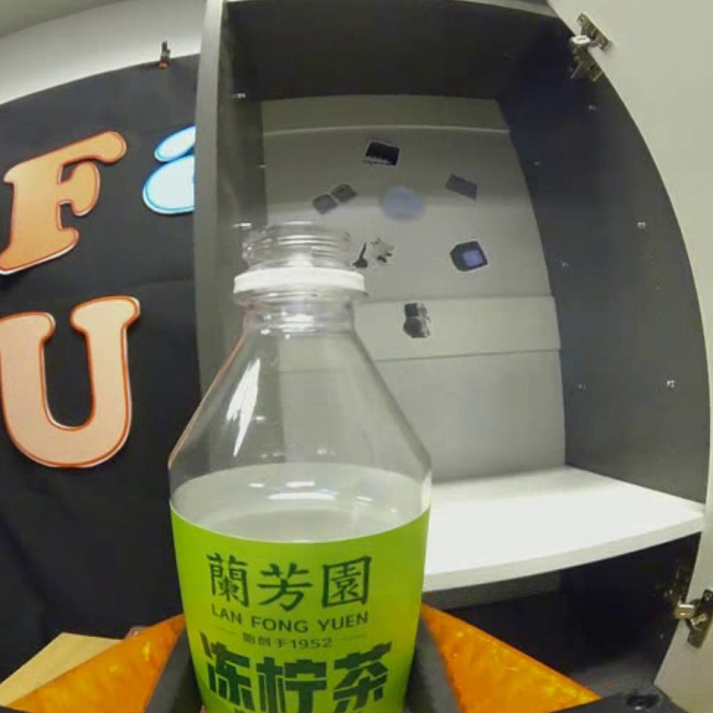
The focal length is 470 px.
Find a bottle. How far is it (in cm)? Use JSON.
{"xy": [300, 477], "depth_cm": 9.3}
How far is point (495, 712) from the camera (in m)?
0.073
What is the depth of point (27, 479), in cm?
72.6
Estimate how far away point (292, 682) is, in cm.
8.7
